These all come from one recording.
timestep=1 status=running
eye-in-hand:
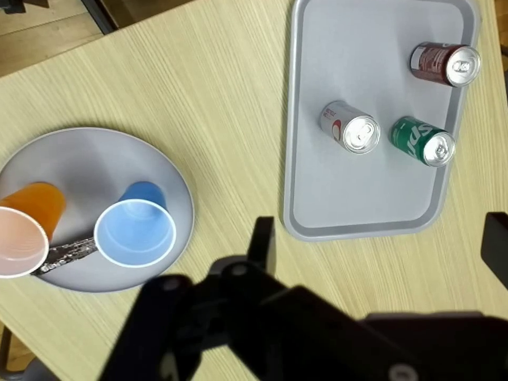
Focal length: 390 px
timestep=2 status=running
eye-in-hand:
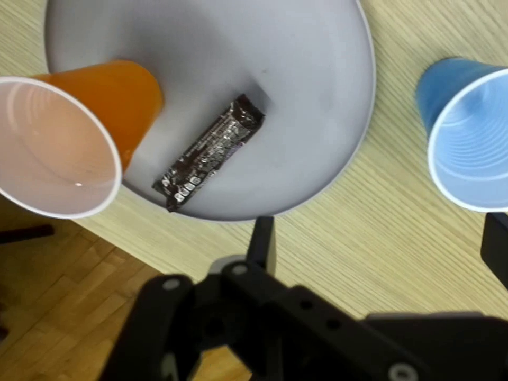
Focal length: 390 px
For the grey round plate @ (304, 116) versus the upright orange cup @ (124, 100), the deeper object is the grey round plate.
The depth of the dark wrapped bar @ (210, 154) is 32.9 centimetres.
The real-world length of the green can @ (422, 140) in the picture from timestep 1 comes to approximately 10.9 centimetres.
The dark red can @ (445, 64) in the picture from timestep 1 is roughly 5.4 centimetres across.
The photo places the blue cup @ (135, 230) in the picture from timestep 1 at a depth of 55.1 centimetres.
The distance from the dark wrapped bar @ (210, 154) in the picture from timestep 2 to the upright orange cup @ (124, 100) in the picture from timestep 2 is 8.5 centimetres.
